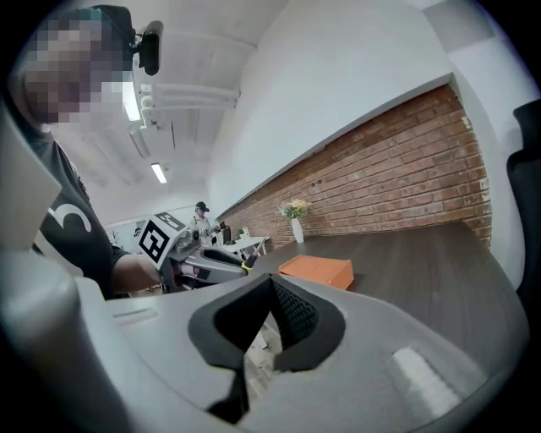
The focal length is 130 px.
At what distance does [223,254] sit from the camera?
24.4 cm

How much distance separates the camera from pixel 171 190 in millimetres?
3792

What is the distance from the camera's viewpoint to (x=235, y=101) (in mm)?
1513

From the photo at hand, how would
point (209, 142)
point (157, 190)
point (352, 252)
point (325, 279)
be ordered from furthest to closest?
point (157, 190)
point (209, 142)
point (352, 252)
point (325, 279)

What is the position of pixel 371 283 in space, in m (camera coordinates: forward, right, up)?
(0.313, 0.316, -0.221)

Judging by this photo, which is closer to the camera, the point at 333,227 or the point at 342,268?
the point at 342,268

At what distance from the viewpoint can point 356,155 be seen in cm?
69.4

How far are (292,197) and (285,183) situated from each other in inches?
6.47

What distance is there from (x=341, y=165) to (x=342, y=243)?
53.1 cm

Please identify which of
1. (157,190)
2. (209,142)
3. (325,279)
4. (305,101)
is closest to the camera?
(325,279)

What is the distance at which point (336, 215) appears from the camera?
913 mm

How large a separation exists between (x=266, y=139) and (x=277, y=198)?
2.092 ft

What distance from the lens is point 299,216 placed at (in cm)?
101.8

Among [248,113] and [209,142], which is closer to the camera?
[248,113]

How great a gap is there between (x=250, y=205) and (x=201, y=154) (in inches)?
92.88

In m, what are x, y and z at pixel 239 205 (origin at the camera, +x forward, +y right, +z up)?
(2.442, -0.619, 0.168)

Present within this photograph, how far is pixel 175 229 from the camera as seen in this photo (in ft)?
0.57

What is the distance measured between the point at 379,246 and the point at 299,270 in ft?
1.41

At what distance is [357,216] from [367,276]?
1.747ft

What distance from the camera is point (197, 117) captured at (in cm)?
184.1

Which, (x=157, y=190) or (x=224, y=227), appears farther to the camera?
(x=157, y=190)

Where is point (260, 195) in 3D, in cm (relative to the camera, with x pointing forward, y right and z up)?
(173.1, -14.6, 24.5)

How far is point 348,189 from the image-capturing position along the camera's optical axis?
791 mm
